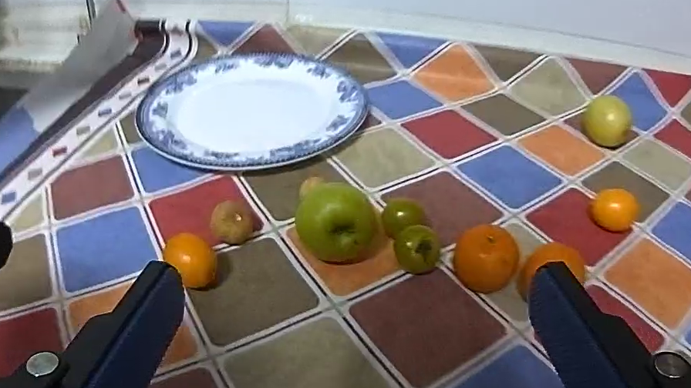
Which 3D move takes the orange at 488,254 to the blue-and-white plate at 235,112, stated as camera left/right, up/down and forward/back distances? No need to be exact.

Left 8 inches, up 4 inches, forward 7 inches.

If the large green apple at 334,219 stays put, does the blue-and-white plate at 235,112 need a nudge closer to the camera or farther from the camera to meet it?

Closer.

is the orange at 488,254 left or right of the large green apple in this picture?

Right.

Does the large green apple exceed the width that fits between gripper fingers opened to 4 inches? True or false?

False.

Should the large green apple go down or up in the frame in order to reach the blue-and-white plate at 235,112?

Up.

